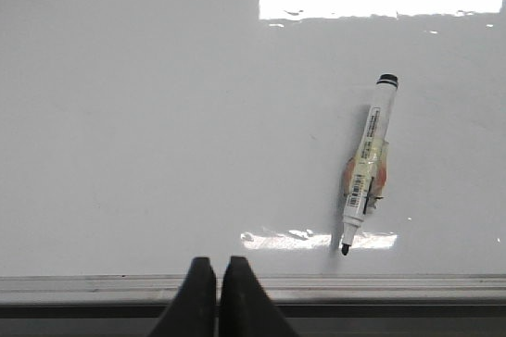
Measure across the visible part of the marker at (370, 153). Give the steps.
True size: about 13.8 cm
Edges: (343, 253), (393, 75)
Size in pixels = sqrt((393 - 343)^2 + (253 - 75)^2) = 185 px
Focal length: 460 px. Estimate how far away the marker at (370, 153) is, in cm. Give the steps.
Depth = focal length * true size / size in pixels = 460 * 13.8 / 185 = 34.3 cm
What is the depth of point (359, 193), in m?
0.32
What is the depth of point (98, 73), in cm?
36.6
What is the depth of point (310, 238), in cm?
33.5
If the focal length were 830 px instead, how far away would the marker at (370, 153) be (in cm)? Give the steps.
Depth = focal length * true size / size in pixels = 830 * 13.8 / 185 = 61.9 cm
